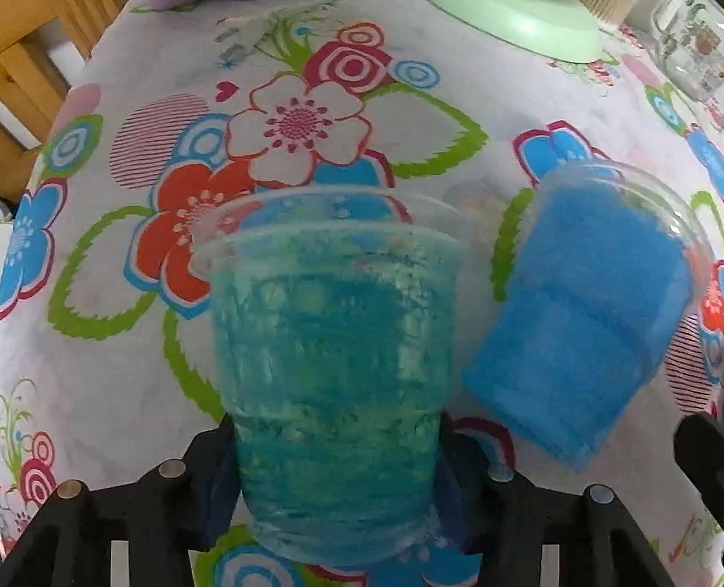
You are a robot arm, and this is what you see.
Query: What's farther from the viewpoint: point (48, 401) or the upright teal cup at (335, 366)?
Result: Point (48, 401)
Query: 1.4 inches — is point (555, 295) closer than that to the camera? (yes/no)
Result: No
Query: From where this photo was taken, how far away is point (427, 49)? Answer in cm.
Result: 18.6 centimeters
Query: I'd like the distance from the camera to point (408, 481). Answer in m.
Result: 0.079 meters
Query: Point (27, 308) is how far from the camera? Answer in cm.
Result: 12.4 centimeters
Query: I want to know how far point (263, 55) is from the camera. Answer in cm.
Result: 17.7 centimeters
